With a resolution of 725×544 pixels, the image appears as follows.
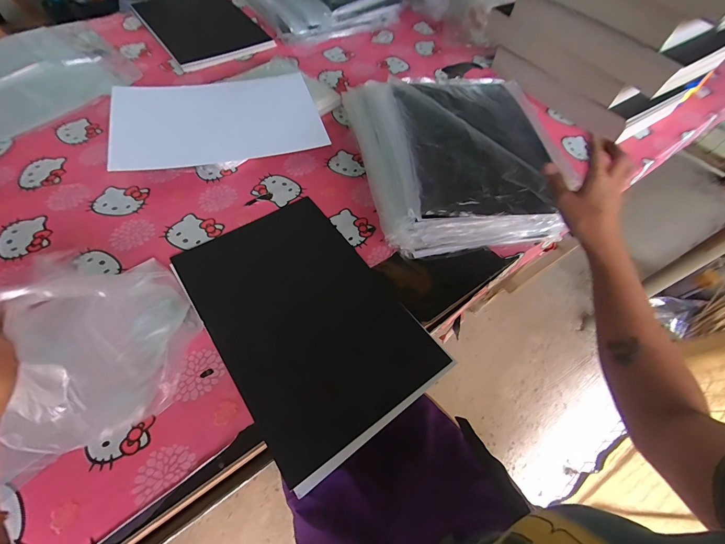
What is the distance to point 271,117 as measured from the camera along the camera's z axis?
65.3cm

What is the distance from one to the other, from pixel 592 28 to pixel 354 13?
0.594 metres

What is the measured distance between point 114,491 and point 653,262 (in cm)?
228.1

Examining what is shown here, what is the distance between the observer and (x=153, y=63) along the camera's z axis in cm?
83.2

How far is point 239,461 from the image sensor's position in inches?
15.13

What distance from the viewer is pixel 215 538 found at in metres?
1.037

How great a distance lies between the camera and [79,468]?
1.212ft

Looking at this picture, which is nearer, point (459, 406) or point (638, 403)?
point (638, 403)

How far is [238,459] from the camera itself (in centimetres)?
38.4

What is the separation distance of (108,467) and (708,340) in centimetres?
173.5

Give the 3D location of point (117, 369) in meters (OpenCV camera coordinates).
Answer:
(-0.314, 0.125, 0.421)

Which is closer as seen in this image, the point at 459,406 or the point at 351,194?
the point at 351,194

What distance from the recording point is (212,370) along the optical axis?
1.423 feet

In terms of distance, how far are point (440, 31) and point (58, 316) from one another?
117.2 centimetres

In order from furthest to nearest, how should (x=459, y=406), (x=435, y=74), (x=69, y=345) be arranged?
(x=459, y=406) > (x=435, y=74) > (x=69, y=345)

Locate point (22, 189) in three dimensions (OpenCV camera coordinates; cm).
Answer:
(-61.1, -14.8, 58.9)

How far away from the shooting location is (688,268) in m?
1.114

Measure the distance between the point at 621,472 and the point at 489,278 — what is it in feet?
3.151

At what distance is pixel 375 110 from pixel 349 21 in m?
0.488

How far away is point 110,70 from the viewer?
30.87 inches

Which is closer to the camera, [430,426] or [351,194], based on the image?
[430,426]

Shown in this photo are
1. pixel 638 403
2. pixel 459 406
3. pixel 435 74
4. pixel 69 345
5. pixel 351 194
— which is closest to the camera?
pixel 638 403

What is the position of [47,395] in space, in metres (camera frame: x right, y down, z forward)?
(-0.326, 0.128, 0.340)
